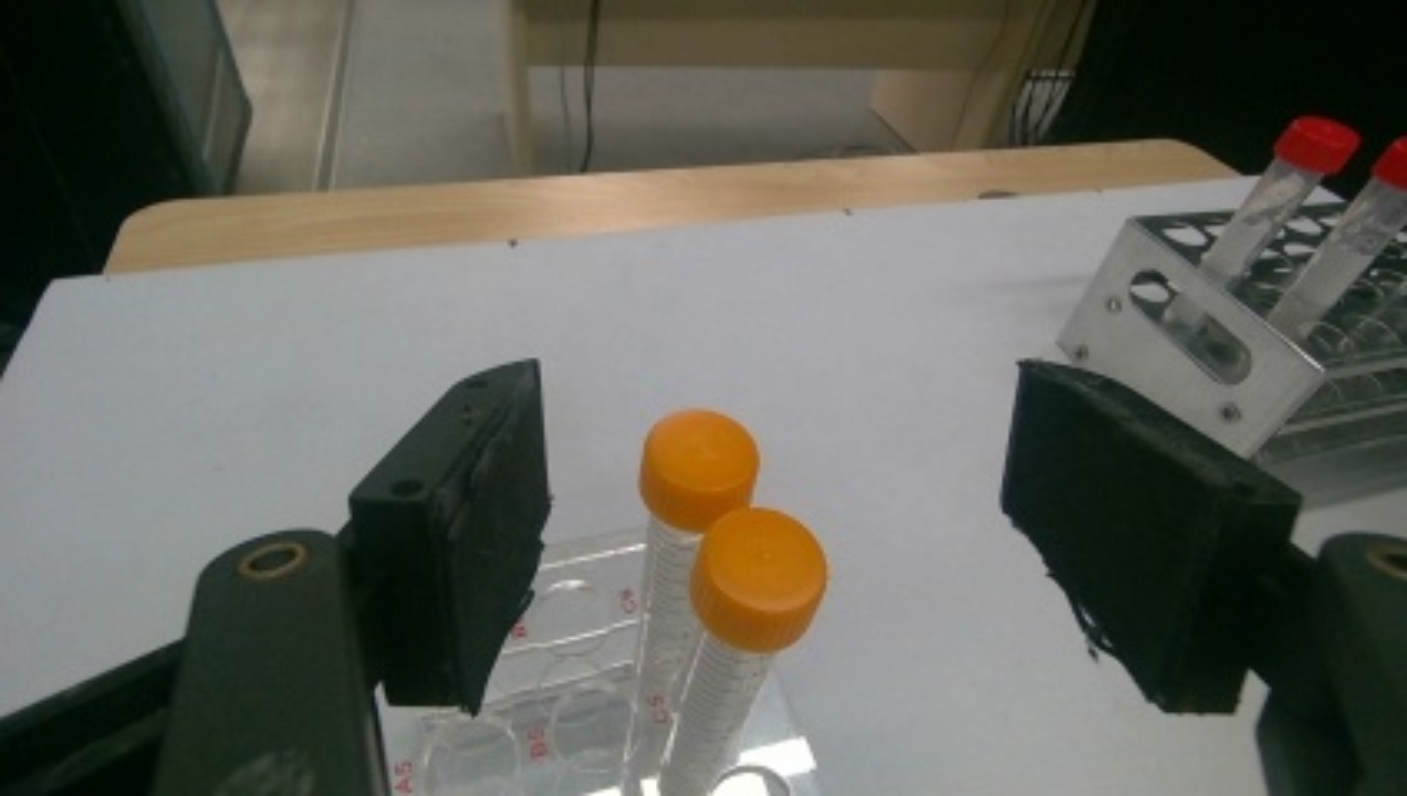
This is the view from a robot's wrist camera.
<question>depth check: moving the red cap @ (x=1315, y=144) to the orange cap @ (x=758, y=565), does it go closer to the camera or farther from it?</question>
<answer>Closer.</answer>
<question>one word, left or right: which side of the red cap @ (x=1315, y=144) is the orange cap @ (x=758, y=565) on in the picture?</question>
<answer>Left.</answer>
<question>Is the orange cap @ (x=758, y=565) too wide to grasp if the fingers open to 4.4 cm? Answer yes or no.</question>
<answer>No.</answer>
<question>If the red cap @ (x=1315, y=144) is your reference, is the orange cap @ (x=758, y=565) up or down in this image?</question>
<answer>Down.</answer>
